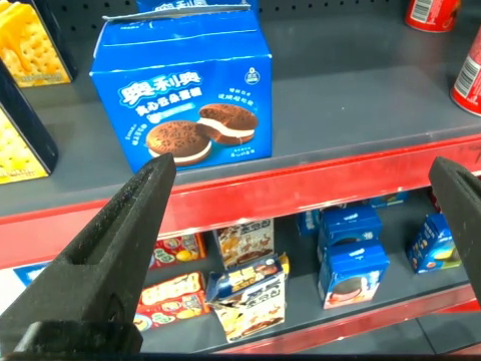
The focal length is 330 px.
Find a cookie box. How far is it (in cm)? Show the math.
Position in the image: (355, 262)
Edge pixels: (318, 280), (387, 266)
Span in pixels = √((387 − 318)² + (280 − 266)²) = 70 px
Real span ≈ 12.1 cm
Distance = focal length × real span ÷ span in pixels = 330 × 12.1 ÷ 70 = 57.0 cm
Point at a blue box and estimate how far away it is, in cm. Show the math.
Position in the image: (183, 84)
Edge pixels: (101, 99), (270, 77)
Span in pixels = √((270 − 101)² + (99 − 77)²) = 170 px
Real span ≈ 10.9 cm
Distance = focal length × real span ÷ span in pixels = 330 × 10.9 ÷ 170 = 21.2 cm
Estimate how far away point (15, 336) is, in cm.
6.3
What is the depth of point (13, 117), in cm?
22.1
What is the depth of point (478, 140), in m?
0.305
